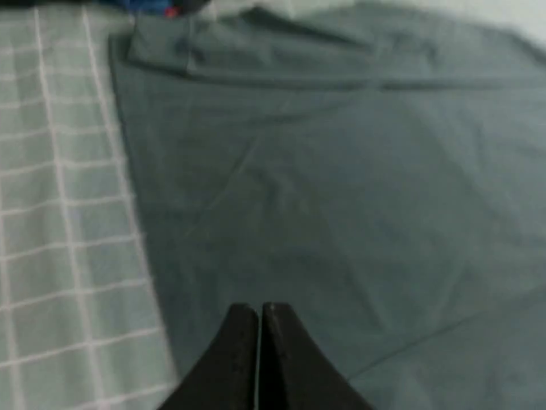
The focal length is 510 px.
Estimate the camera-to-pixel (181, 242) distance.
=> About 38.2 centimeters.
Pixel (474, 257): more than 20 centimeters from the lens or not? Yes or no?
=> Yes.
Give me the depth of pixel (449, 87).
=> About 58.0 centimeters.
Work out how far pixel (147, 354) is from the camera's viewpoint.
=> About 33.0 centimeters.
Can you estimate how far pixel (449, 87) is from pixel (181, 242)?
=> About 36.5 centimeters.
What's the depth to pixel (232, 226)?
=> About 40.0 centimeters.
